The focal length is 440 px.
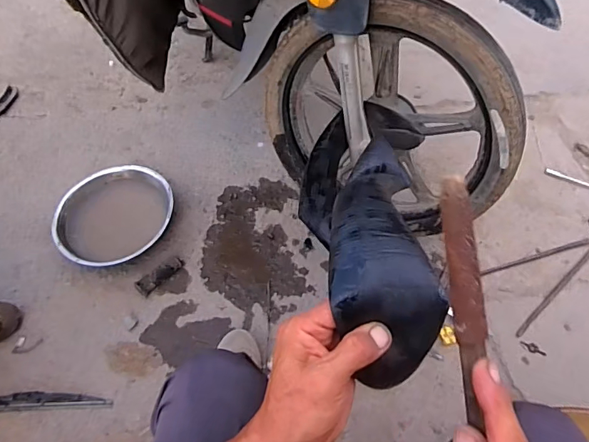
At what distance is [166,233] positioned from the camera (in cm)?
105.9

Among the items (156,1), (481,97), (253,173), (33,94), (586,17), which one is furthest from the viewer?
(586,17)

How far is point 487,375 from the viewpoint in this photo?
25.4cm

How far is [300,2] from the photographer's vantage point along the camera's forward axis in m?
0.79

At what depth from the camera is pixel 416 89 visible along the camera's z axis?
4.444ft

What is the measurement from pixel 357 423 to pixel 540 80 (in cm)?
121.9

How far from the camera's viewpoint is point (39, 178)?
3.844ft

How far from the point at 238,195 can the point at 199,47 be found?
67.6cm

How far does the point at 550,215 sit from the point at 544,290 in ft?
0.77

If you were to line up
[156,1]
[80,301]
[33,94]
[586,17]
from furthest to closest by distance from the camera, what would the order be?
[586,17]
[33,94]
[80,301]
[156,1]

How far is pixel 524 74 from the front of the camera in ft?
4.67

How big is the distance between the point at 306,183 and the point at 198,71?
823mm

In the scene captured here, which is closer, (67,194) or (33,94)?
(67,194)

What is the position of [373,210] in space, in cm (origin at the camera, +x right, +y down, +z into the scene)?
(6.6, -0.9, 36.5)

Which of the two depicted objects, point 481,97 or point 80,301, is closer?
point 481,97

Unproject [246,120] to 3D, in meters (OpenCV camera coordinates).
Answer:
(-0.142, -0.299, 1.294)

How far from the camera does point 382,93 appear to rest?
0.89 m

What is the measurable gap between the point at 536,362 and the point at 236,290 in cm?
65.6

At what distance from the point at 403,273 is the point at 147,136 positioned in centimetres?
111.6

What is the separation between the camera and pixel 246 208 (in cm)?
113.1

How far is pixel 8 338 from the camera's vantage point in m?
0.91

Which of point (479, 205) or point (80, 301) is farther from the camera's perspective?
point (80, 301)

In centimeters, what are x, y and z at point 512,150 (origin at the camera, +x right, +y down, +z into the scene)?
(39.0, -12.6, 78.8)
